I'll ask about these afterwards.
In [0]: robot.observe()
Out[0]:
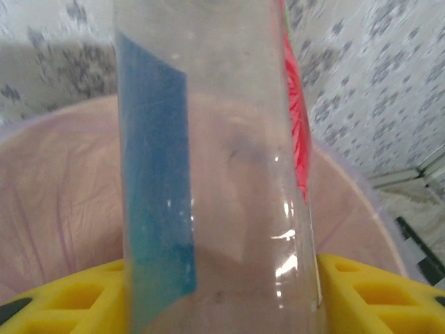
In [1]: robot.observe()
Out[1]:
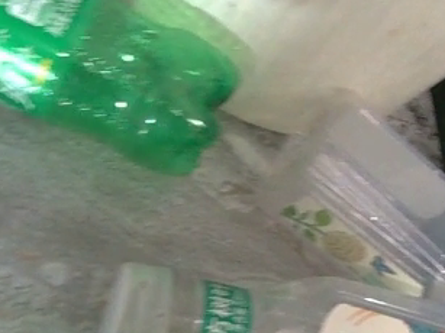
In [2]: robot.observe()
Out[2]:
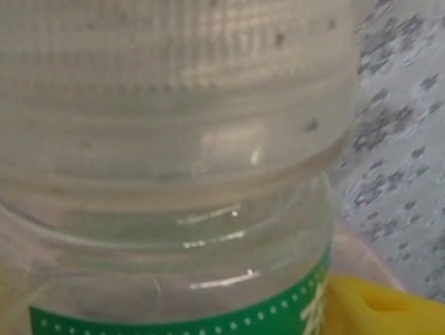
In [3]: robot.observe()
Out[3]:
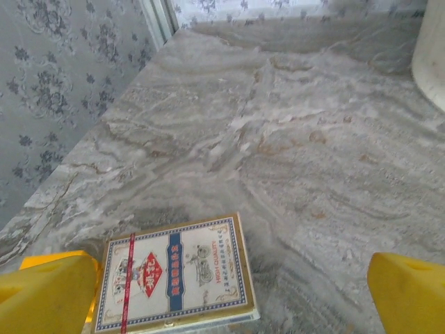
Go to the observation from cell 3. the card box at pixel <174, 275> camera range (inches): 6.0
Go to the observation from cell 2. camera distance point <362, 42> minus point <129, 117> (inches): 10.4
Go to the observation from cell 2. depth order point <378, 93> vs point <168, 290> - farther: point <378, 93>
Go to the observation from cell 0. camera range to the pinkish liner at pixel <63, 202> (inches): 9.1
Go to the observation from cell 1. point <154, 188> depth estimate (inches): 10.7
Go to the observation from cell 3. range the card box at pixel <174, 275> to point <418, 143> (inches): 7.8
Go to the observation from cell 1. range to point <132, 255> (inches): 10.0
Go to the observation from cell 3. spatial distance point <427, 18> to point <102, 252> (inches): 12.8
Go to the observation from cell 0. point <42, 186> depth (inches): 8.1
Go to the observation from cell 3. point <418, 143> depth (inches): 8.1
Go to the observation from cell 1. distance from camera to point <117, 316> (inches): 7.7
